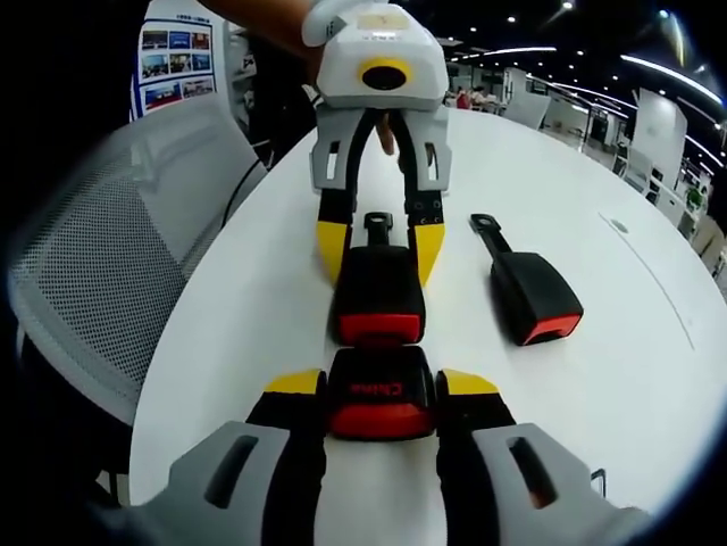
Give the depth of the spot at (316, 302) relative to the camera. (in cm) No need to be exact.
17 cm.
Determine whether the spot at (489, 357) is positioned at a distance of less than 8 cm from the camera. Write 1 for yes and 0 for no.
0
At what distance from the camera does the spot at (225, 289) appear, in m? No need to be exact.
0.18 m.
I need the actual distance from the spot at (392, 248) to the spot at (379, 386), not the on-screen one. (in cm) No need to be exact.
10 cm.
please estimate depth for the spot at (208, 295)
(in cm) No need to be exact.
18 cm.
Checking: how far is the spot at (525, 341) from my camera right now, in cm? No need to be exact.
13 cm.
